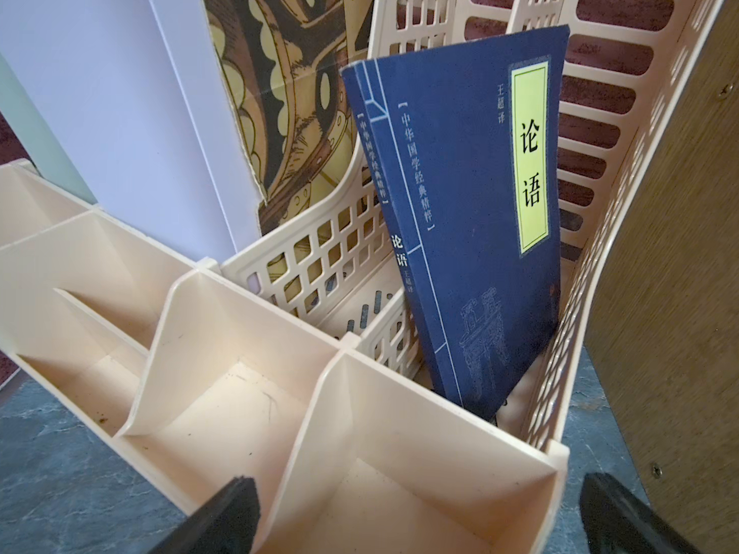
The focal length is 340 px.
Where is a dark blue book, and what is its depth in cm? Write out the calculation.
Location: (478, 208)
Opposite edges: (454, 44), (516, 382)
Size in the image = sqrt((516 - 454)^2 + (382 - 44)^2) = 344 px
Real size ≈ 18.2 cm
Depth = focal length * real size / size in the image = 340 * 18.2 / 344 = 18.0 cm
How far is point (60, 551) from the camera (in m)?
0.155
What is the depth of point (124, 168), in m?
0.170
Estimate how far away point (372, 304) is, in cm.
27.8
